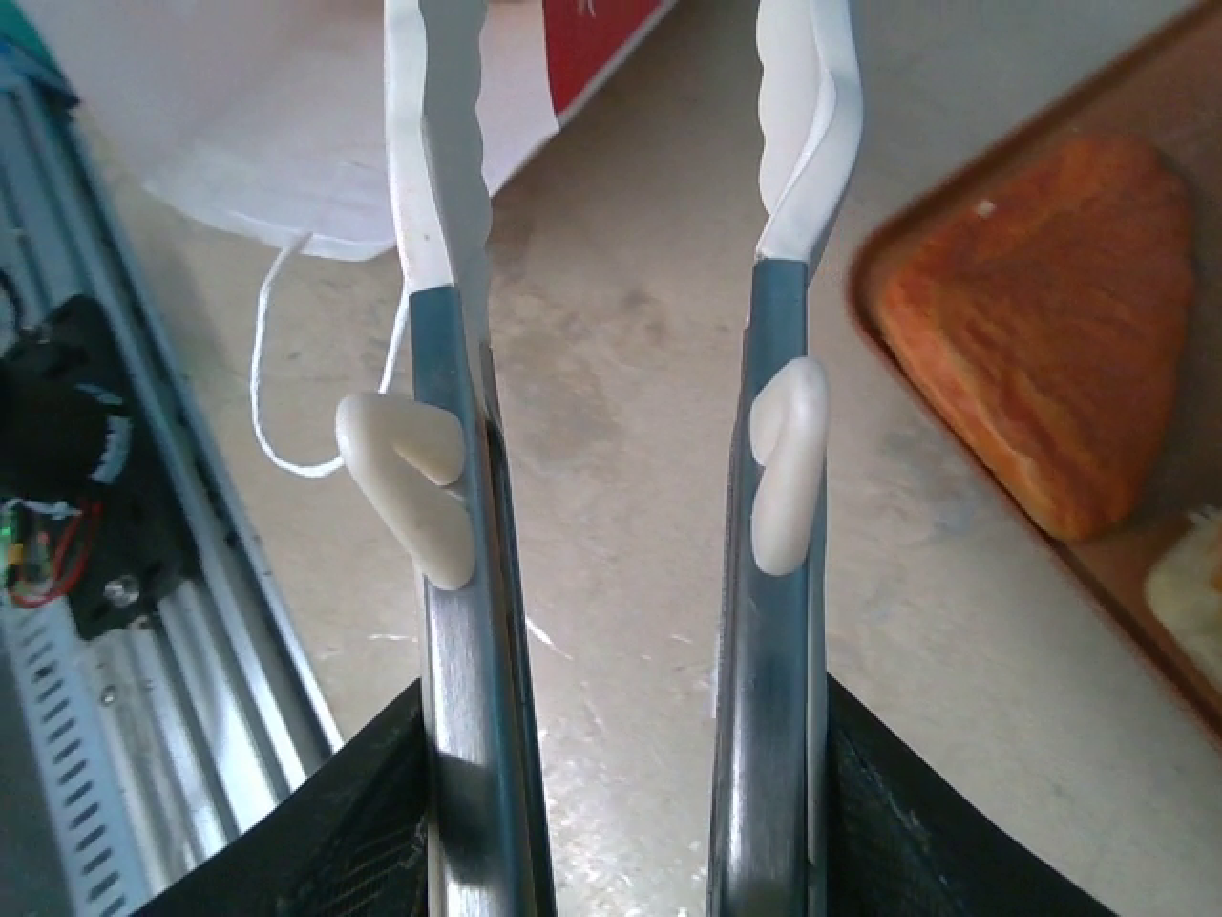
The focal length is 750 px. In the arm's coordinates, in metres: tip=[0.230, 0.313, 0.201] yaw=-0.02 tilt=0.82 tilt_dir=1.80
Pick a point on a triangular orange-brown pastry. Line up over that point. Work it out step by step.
Triangular orange-brown pastry: at (1041, 323)
Spot straight below the gripper: (762, 697)
Gap right in the picture ≈ 0.098 m
Gap up in the picture ≈ 0.112 m
Picture right, in the arm's axes = (cos(yaw), sin(yaw)) = (cos(-0.02), sin(-0.02)) = (1.000, -0.020)
Picture up, in the arm's axes = (-sin(yaw), cos(yaw)) = (0.020, 1.000)
Move = gap right * picture right + gap up * picture up = 0.098 * (1.000, -0.020) + 0.112 * (0.020, 1.000) = (0.100, 0.110) m
Goal = tip + move = (0.230, 0.313) + (0.100, 0.110) = (0.330, 0.423) m
Length of the move = sqrt(0.100^2 + 0.110^2) = 0.149 m
Lined up before the move (within 0.02 m)? 0.149 >= 0.02, so no
